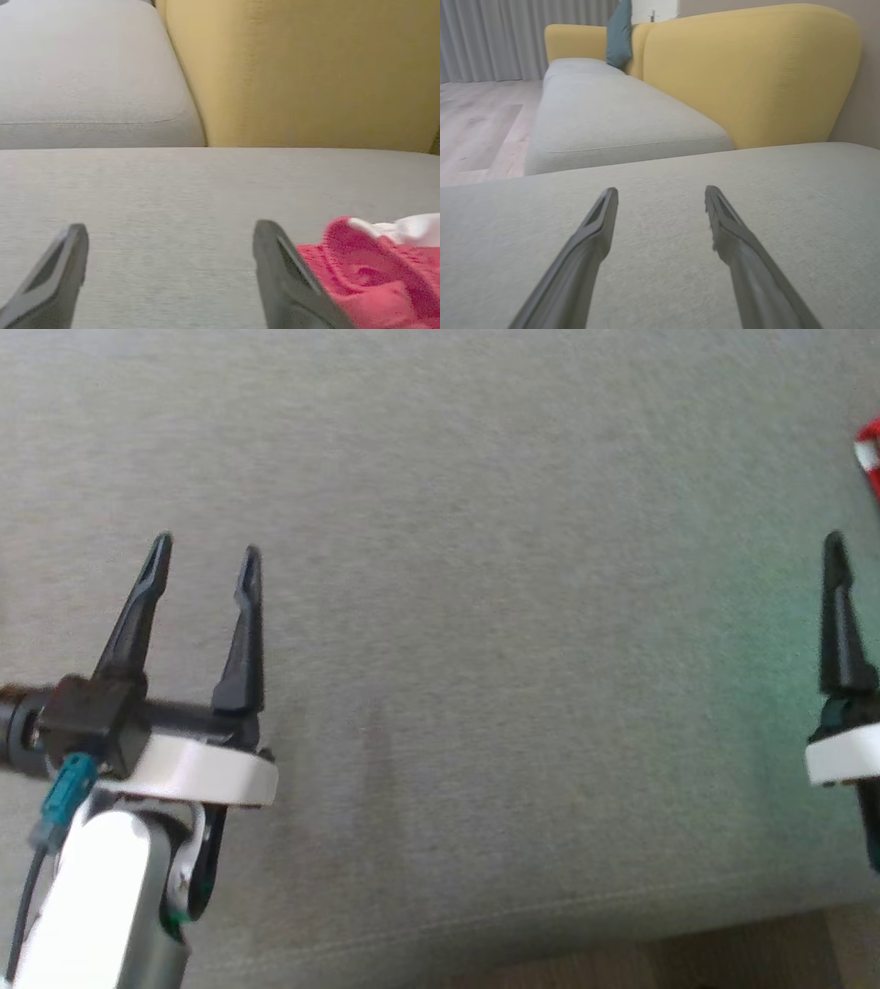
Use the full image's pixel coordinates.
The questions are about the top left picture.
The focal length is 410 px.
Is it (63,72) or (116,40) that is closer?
(63,72)

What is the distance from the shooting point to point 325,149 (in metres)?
0.48

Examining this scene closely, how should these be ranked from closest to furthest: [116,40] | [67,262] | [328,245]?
[67,262] < [328,245] < [116,40]

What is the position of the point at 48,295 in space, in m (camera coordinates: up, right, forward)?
(-0.027, -0.035, 0.079)

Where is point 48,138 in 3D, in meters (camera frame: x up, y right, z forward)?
(0.038, -0.240, 0.554)

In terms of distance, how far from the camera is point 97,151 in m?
0.42

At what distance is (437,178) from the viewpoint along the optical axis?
0.43 meters

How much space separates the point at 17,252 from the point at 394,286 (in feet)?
0.70

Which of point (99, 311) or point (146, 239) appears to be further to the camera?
point (146, 239)

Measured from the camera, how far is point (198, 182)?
0.35 meters

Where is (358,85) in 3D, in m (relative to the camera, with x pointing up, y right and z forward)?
(0.097, 0.170, 0.546)

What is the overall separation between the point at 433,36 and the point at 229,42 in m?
0.24

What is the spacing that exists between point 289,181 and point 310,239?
91mm

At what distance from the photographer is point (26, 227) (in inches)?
10.52

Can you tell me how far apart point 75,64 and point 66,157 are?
35.3 cm

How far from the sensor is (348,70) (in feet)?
1.75

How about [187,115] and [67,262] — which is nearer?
[67,262]

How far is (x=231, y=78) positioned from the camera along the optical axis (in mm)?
562

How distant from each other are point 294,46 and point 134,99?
0.802 ft

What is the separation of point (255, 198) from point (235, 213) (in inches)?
1.18

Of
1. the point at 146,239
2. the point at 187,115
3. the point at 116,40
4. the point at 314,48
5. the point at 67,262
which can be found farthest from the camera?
the point at 116,40

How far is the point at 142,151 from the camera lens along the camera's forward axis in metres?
0.42

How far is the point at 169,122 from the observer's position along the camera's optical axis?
61.6 centimetres
